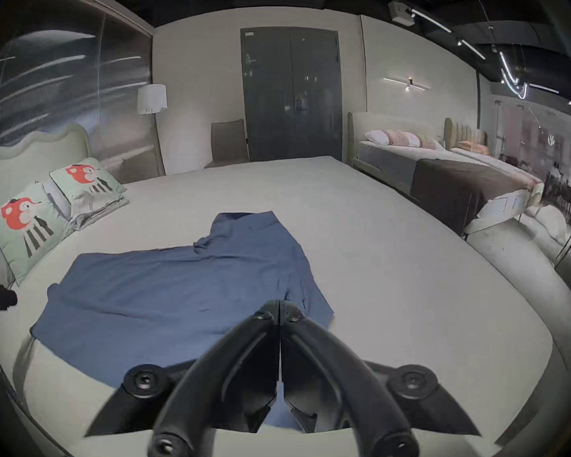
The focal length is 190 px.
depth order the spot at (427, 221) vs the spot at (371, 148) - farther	the spot at (371, 148)
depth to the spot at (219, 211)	57 centimetres
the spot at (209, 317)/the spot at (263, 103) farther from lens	the spot at (263, 103)
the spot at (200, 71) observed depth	188 centimetres
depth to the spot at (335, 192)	66 centimetres
